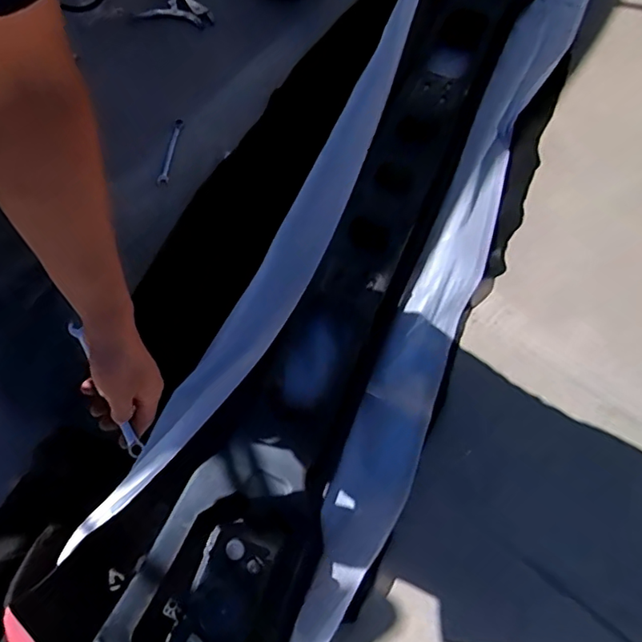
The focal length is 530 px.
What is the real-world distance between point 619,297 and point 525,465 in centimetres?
51.5

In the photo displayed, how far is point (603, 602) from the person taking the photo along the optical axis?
94.6 centimetres

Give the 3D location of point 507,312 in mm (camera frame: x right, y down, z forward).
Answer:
(350, -24, 1101)

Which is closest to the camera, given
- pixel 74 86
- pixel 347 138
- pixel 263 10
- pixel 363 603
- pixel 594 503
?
pixel 74 86

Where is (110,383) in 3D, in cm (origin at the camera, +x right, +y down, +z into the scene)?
(-20.0, 5.6, 48.0)

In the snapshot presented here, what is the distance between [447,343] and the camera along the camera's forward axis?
107.6 centimetres

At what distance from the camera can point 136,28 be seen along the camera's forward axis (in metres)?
1.271

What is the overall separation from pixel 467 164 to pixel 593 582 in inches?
31.19

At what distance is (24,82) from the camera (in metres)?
0.304

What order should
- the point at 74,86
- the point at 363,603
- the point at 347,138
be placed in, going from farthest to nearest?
the point at 347,138
the point at 363,603
the point at 74,86

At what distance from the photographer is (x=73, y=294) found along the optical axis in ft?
1.442

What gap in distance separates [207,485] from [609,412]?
72.0 centimetres

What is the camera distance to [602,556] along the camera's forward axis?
975mm

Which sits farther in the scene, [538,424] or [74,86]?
[538,424]

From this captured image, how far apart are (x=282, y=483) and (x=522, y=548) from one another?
42.0 centimetres

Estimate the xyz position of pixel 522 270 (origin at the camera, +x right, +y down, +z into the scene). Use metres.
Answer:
(0.463, -0.128, 1.343)

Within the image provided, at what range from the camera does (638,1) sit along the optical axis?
143.0 centimetres

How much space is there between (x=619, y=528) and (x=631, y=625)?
13.9 cm

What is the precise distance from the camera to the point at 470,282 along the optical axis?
1.104 meters

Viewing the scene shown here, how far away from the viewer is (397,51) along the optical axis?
1219 mm

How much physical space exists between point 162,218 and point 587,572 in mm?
1036

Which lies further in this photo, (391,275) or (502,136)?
(502,136)

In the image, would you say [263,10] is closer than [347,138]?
No
